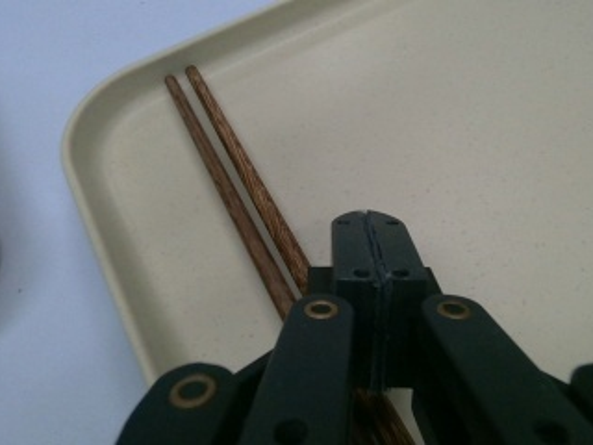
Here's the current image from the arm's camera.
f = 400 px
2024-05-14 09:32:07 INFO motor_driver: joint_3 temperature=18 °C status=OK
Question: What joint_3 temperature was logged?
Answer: The logged joint_3 temperature was 18 °C.

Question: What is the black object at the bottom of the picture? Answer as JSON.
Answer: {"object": "robot gripper"}

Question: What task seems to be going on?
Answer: Handling chopsticks on a tray

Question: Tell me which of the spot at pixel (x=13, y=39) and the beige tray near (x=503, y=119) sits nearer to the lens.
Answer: beige tray near (x=503, y=119)

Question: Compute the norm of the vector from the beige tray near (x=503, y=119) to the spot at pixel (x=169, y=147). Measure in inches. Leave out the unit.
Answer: 4.5

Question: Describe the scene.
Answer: Two brown wooden chopsticks lie side by side on a beige tray with rounded corners and a raised rim. The tray rests on a pale bluish surface, and a black gripper reaches in from the bottom, covering part of the chopsticks.

